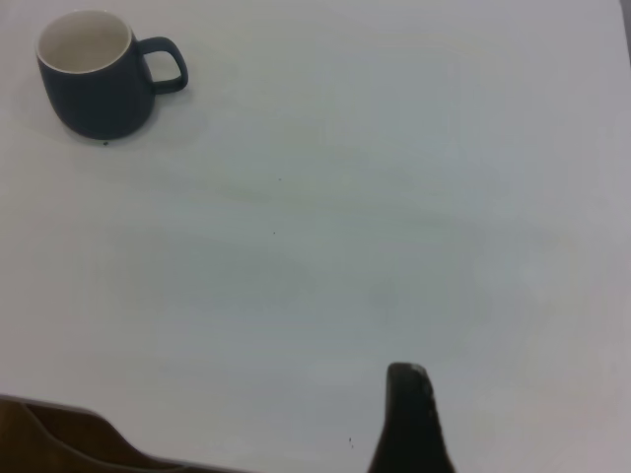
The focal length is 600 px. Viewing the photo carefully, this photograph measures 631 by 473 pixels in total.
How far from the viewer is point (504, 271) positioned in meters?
0.53

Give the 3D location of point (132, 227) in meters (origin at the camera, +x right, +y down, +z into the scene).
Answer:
(-0.158, -0.013, 0.537)

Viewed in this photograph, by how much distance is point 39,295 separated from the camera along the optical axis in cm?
50.5

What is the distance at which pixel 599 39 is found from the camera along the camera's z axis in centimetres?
65.8

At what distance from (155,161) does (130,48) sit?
10.4 cm

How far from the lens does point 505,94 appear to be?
0.62m

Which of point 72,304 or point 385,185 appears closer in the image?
point 72,304

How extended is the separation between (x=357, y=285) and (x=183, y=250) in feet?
0.51

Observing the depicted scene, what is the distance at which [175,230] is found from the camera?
537 millimetres

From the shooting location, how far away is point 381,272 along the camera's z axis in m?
0.52

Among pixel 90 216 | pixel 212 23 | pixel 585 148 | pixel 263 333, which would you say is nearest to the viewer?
pixel 263 333

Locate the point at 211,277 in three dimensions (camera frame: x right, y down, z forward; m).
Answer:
(-0.085, 0.031, 0.516)

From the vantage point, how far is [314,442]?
0.46 meters

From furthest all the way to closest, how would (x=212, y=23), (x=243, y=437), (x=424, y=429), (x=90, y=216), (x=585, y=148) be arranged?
1. (x=212, y=23)
2. (x=585, y=148)
3. (x=90, y=216)
4. (x=243, y=437)
5. (x=424, y=429)

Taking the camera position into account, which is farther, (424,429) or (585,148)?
(585,148)

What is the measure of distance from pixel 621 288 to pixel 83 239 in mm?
469

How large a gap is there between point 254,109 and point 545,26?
0.34 m

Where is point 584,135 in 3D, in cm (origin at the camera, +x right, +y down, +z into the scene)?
(27.0, -10.5, 59.7)

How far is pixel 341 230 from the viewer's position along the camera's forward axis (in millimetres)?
541

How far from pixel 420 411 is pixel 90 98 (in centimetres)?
49.4

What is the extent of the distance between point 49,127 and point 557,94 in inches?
20.02

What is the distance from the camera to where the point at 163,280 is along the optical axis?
0.51m

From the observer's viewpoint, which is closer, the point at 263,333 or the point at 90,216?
the point at 263,333
